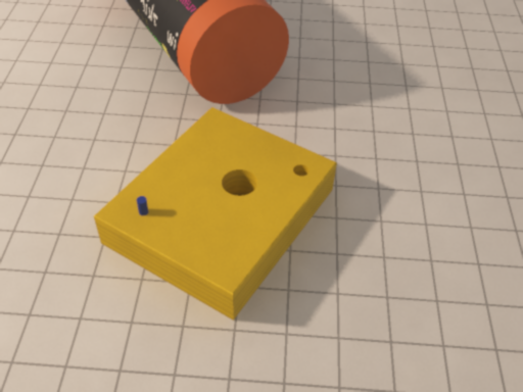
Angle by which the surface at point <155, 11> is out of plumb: 19 deg
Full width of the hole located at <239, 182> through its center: 0.016 m
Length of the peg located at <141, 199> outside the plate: 0.008 m
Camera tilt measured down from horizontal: 48 deg
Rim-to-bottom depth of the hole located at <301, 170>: 0.005 m
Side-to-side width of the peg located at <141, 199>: 0.004 m
